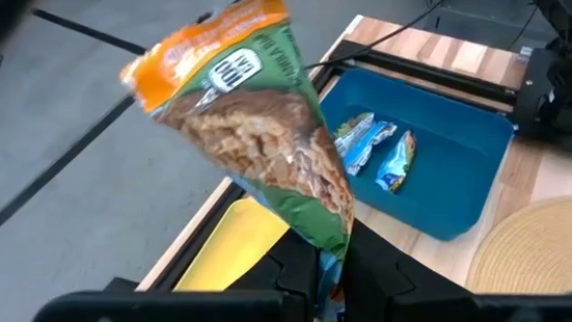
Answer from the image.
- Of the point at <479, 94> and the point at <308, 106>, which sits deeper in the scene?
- The point at <479, 94>
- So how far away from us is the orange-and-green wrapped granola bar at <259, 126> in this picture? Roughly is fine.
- 8 centimeters
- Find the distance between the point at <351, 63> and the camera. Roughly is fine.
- 62 centimeters
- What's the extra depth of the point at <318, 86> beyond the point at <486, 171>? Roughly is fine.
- 14 centimeters
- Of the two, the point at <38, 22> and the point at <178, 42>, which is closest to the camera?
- The point at <178, 42>
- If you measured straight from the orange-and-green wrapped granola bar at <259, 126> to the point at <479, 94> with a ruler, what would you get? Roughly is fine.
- 59 centimeters
